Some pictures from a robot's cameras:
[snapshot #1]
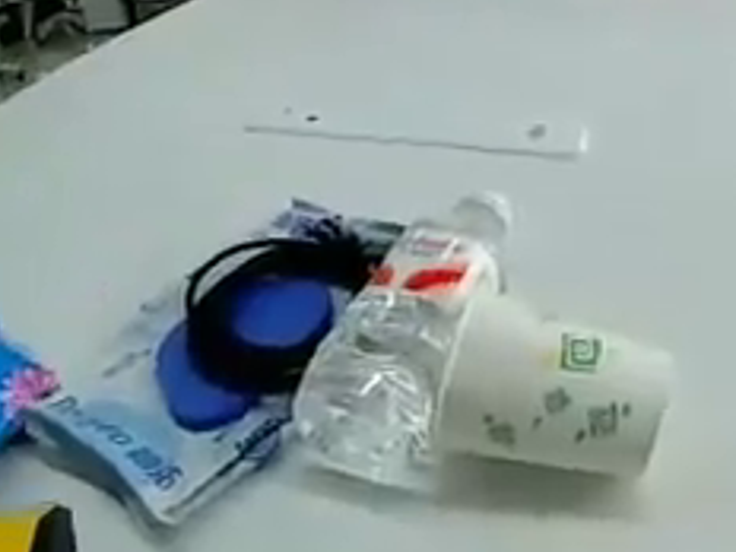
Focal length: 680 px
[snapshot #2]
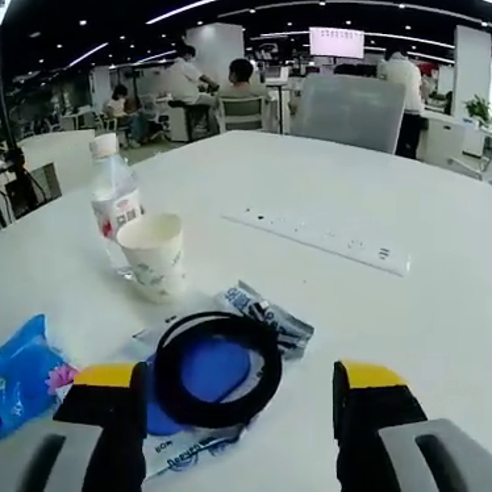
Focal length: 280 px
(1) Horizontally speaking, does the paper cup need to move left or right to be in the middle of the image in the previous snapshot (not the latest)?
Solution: left
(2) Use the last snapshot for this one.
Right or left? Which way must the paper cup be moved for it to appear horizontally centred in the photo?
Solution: right
